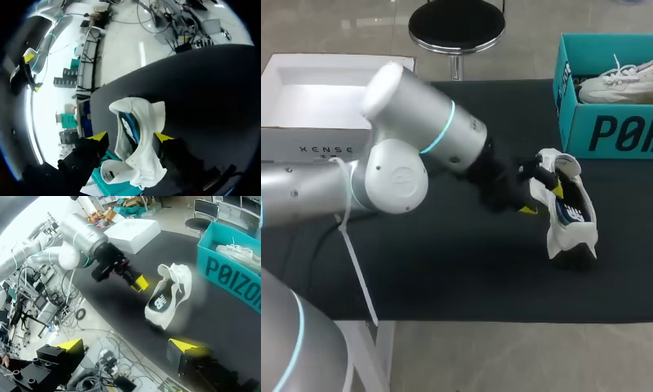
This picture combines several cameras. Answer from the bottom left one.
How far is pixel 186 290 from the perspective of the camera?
407 millimetres

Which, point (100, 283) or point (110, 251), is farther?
point (100, 283)

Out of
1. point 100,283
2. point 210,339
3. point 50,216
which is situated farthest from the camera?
point 50,216

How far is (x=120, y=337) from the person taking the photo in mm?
1153

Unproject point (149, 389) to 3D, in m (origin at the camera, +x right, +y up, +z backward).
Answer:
(0.176, -0.833, -0.766)

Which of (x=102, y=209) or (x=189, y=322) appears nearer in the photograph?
(x=189, y=322)

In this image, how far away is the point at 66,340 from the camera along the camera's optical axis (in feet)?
4.859

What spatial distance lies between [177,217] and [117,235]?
246.2 centimetres

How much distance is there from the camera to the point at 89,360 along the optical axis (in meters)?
1.070

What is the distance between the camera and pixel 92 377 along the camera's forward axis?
89.4 cm

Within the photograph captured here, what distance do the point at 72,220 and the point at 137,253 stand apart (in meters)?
0.449

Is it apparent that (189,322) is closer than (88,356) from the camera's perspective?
Yes

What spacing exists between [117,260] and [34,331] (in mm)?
2880

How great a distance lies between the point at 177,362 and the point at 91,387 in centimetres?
119.8

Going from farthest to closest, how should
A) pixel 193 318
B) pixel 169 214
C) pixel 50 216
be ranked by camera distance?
pixel 169 214
pixel 50 216
pixel 193 318

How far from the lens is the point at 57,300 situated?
1957 millimetres

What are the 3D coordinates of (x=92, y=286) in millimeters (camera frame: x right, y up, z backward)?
(-225, 47, -670)

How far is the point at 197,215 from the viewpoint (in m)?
1.981

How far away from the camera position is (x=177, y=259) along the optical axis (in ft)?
1.803

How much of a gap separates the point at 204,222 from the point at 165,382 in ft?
5.719

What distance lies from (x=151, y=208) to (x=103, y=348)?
3.647 m

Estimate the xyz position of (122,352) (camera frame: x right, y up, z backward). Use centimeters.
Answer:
(-7.6, -56.5, -103.9)

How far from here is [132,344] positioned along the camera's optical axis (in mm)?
409
